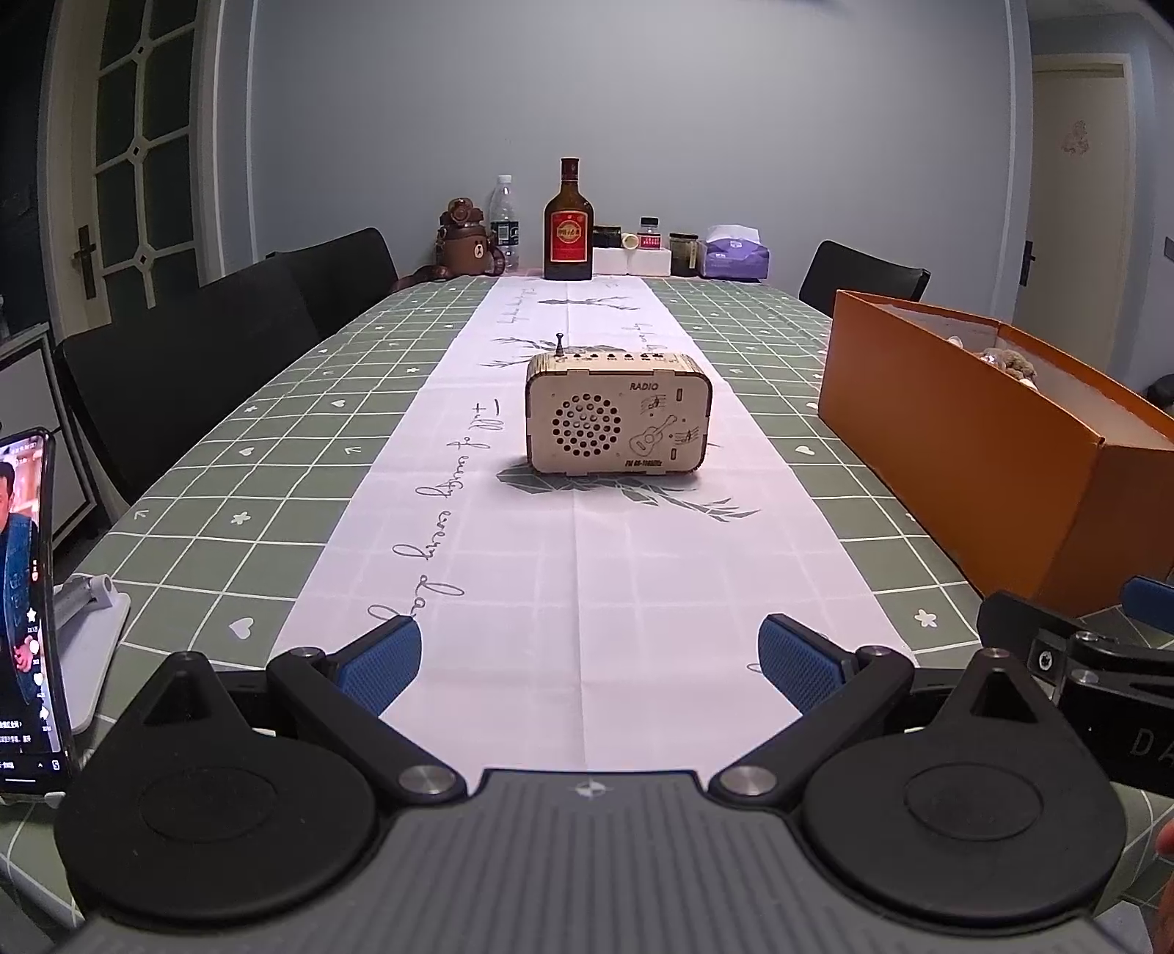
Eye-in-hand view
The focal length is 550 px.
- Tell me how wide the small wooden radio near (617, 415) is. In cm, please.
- 8.0 cm wide.
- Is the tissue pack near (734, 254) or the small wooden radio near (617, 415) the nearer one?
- The small wooden radio.
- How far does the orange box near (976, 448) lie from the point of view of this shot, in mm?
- 257 mm.
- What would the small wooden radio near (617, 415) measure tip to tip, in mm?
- Probably 116 mm.
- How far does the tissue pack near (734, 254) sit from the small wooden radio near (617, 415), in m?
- 0.953 m
